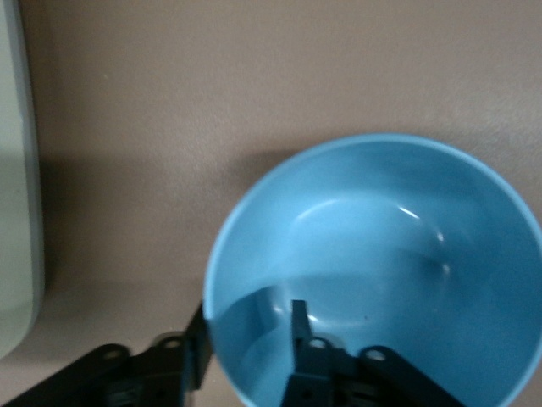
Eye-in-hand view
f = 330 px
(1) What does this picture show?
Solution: A robot gripper has one black finger inside a blue bowl and the other outside it, over a plain beige-brown surface.
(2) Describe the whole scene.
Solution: A shiny, empty blue bowl sits on a plain beige-brown surface, seen from above. Two black gripper fingers reach in from the bottom, on either side of the bowl's rim. Part of a pale object with a rounded corner shows at the left edge.
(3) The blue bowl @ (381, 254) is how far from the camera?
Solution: About 17.0 cm
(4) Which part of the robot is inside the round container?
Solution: The right gripper finger
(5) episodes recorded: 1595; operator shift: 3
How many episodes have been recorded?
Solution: 1595 episodes have been recorded.
